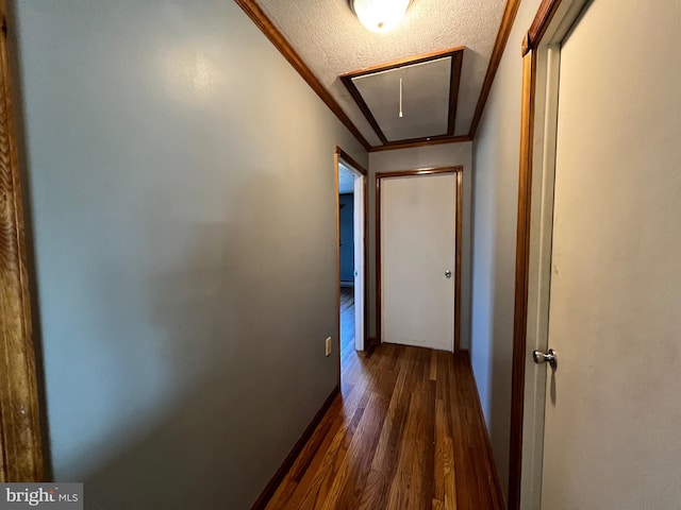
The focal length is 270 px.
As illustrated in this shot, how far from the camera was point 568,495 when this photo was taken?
79cm

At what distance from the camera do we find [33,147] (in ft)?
1.86

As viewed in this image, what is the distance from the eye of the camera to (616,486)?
58cm

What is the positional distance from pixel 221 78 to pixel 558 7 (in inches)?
44.4

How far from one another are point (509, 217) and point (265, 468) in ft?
5.57

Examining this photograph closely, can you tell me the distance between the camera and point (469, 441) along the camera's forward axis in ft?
5.56

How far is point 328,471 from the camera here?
58.7 inches

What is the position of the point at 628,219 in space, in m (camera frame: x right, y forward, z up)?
(0.61, 0.57, 0.08)

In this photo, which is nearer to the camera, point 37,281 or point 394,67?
point 37,281

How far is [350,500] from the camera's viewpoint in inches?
52.2

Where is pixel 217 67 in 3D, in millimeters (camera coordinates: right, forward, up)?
(-474, 1033, 724)

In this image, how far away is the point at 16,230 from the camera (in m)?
0.53

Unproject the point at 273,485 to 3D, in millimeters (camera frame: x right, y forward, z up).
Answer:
(-341, 1372, -1180)

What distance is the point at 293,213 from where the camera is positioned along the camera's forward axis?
156cm

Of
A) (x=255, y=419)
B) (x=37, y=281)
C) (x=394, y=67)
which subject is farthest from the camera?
(x=394, y=67)

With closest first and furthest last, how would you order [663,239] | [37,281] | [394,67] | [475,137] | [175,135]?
[663,239]
[37,281]
[175,135]
[394,67]
[475,137]

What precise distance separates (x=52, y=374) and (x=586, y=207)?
1.38m

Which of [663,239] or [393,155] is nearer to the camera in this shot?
[663,239]

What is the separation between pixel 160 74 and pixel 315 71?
3.56ft

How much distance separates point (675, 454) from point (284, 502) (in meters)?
1.51

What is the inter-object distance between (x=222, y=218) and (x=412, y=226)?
231 centimetres

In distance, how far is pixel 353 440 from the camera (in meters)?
1.72

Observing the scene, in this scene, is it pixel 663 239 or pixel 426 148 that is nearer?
pixel 663 239
